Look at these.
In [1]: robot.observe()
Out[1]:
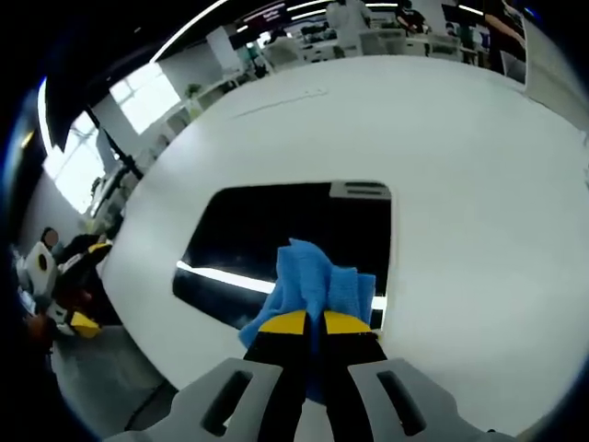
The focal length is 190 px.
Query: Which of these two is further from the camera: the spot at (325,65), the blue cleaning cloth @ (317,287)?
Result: spot at (325,65)
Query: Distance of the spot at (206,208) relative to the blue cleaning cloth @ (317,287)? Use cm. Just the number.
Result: 20.5
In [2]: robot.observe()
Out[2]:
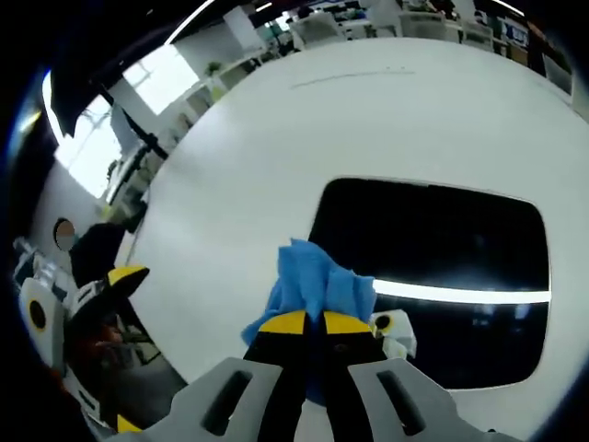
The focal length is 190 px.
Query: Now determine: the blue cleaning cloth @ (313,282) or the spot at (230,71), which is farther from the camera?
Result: spot at (230,71)
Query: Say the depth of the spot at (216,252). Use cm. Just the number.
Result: 20.3
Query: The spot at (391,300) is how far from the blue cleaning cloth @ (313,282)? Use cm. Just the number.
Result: 5.6
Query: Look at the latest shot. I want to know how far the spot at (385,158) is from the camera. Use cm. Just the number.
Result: 18.0
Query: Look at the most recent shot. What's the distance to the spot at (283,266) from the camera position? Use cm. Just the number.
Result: 13.0
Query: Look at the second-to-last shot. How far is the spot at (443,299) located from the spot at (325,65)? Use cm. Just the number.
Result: 91.3
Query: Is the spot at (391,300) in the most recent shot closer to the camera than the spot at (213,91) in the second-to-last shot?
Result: yep
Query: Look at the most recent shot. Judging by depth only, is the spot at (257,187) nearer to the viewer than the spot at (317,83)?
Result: yep
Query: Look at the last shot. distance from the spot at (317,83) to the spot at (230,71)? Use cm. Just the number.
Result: 380.6
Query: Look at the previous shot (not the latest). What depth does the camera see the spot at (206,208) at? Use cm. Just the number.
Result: 24.5
